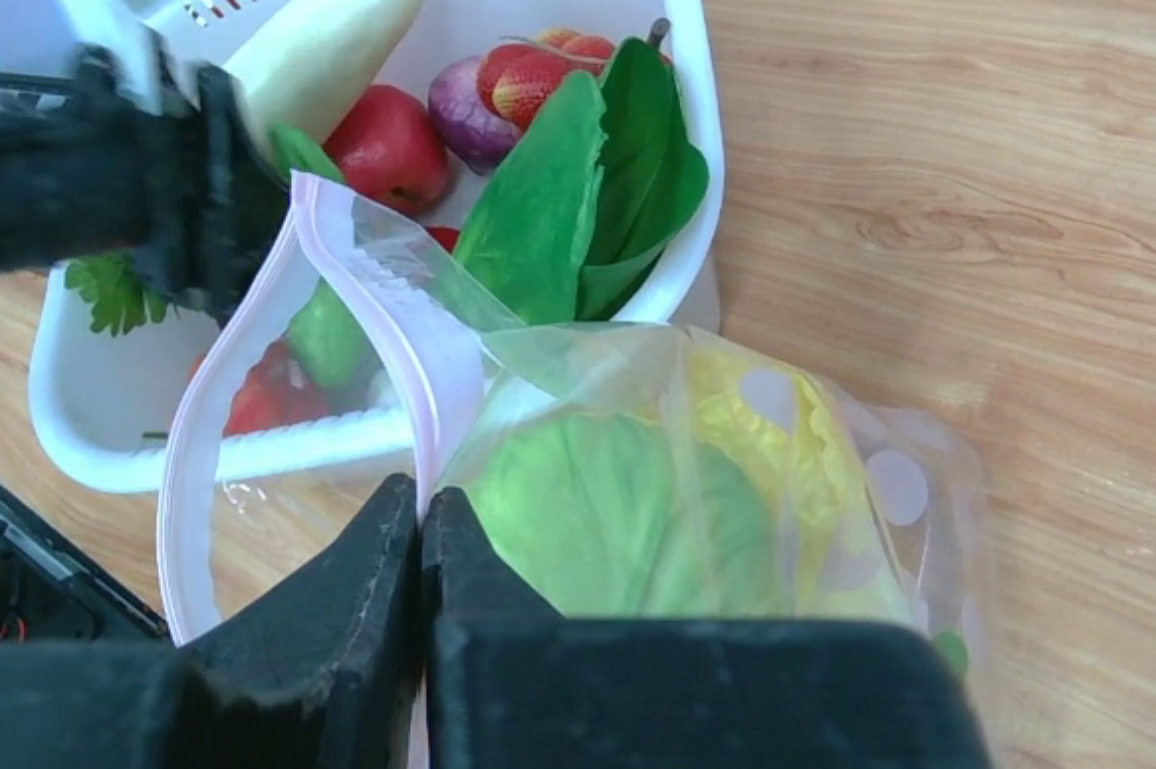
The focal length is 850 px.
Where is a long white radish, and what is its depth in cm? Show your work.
Position in the image: (306, 66)
Edge pixels: (289, 3), (369, 83)
Size in the image = √((369 - 289)² + (83 - 3)²) = 113 px
Physical size ≈ 5.6 cm
Distance = focal length × physical size / size in the image = 850 × 5.6 / 113 = 42.1 cm
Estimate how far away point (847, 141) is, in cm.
42.7
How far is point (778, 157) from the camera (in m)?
0.442
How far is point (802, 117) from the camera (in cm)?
44.2
